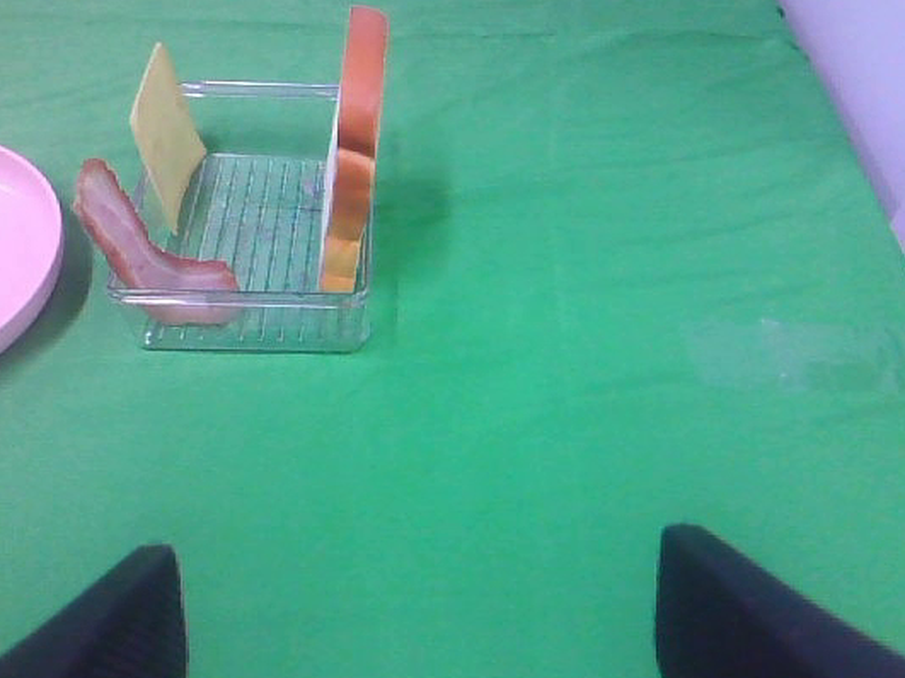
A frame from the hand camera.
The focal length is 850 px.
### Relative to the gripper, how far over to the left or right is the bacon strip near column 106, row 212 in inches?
left 5.6 in

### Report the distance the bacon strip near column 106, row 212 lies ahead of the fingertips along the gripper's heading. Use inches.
13.0 in

